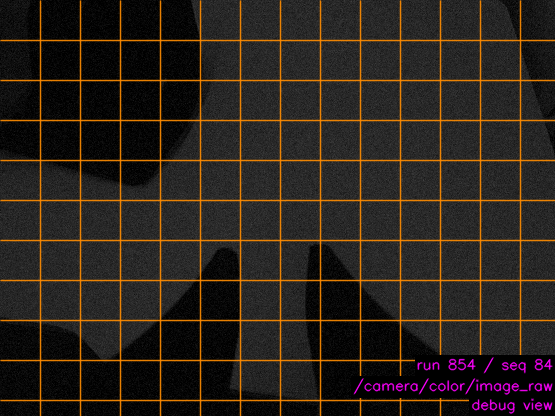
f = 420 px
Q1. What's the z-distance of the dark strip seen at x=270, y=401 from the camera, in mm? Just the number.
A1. 313

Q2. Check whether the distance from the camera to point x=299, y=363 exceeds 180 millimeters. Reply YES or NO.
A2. YES.

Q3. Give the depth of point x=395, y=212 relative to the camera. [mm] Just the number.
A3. 399

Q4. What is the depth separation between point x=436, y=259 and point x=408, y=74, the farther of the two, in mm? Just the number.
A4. 118

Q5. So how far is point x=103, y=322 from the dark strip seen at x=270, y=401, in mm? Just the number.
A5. 142

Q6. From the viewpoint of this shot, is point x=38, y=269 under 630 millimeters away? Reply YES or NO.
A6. YES.

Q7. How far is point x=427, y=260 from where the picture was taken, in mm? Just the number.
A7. 375

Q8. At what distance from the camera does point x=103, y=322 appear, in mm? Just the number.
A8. 336

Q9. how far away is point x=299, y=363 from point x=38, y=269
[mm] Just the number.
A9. 227

